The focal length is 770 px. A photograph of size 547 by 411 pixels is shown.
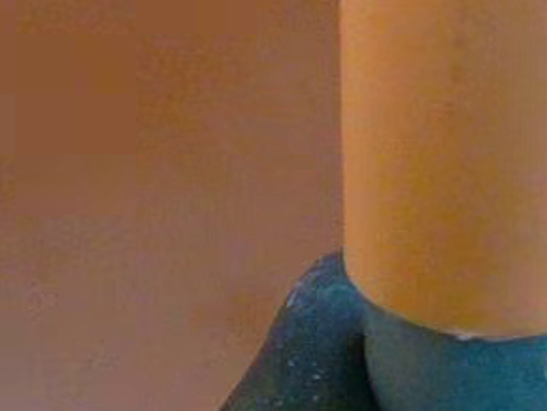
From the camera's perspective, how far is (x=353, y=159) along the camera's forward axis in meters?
0.06

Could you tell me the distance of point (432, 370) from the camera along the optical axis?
0.06m

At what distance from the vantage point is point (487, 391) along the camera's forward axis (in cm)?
6.1

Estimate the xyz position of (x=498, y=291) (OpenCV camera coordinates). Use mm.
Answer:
(17, 6, 56)

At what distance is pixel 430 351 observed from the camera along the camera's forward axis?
0.06m

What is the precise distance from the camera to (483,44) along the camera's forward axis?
63 millimetres

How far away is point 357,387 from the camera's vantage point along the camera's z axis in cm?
6.7

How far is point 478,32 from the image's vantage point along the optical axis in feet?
0.21

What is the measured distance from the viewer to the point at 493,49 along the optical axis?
0.206ft

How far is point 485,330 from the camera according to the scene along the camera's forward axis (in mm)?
58
